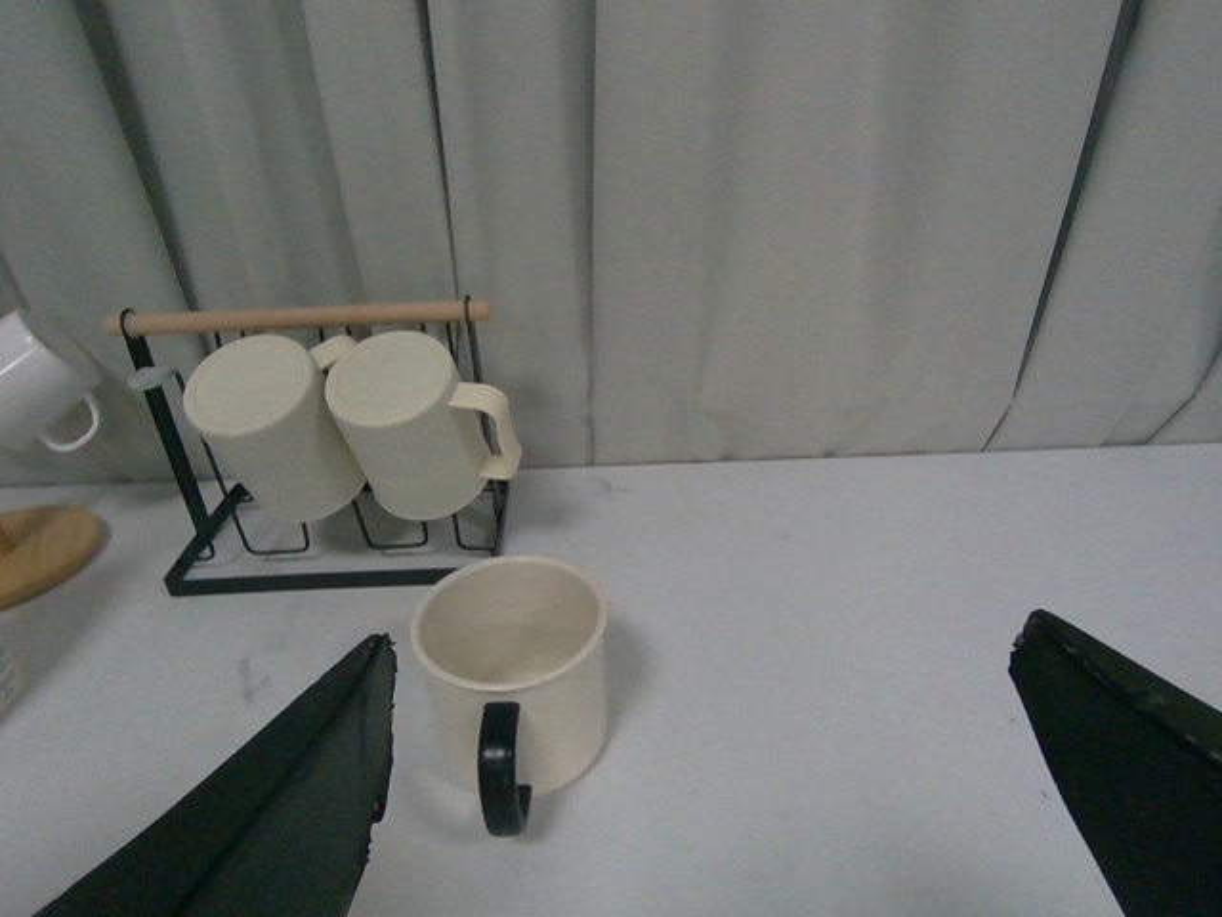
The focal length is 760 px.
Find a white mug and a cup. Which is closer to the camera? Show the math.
White mug: at (48, 373), depth ≈ 47.6 cm
Cup: at (506, 635), depth ≈ 43.2 cm
Depths: 43.2 < 47.6
Answer: cup
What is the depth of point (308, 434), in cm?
43.3
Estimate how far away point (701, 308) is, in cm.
54.7
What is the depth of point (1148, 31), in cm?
44.7
